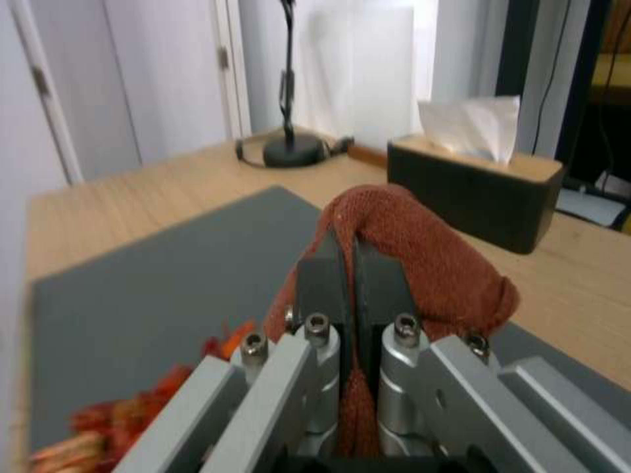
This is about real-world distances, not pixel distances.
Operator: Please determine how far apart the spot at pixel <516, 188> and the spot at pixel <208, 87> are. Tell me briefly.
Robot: Roughly 85.7 cm in a straight line.
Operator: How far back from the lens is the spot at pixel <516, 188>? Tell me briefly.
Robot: Estimated at 40.3 cm.
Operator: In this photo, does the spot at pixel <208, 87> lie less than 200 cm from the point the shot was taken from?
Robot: Yes
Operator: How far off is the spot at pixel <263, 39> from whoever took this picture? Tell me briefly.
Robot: It's roughly 104.5 cm from the lens.
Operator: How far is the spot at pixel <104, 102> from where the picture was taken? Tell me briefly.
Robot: About 81.2 cm.
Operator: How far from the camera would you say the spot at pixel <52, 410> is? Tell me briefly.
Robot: Roughly 27.3 cm.
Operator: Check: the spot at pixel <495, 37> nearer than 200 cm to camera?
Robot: Yes
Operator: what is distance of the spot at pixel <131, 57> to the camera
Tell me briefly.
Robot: Roughly 83.4 cm.
